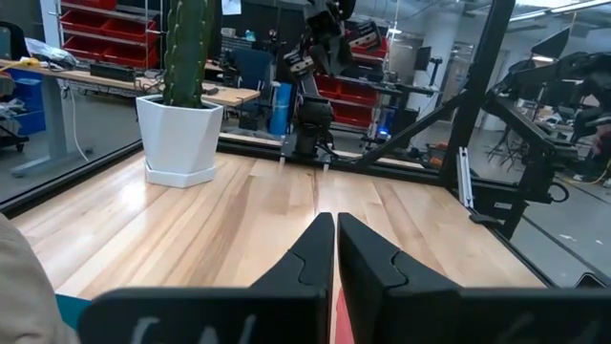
closest to lens, the point at column 482, row 225 or the point at column 439, row 167:
point at column 482, row 225
distance from the point at column 439, row 167 to the point at column 378, row 317 (centimeters):
86
estimated 3D distance, the point at column 381, row 108 to the point at column 324, row 281 (centimeters):
442
camera-to-point at column 324, row 281 distance (centimeters):
6
camera range to the point at column 378, row 317 (centimeters):
6
3D distance between the point at column 358, row 330 and the point at column 482, row 225 (centimeters):
62
the point at column 358, row 330-to-point at column 381, row 108 depth gap (centimeters):
418
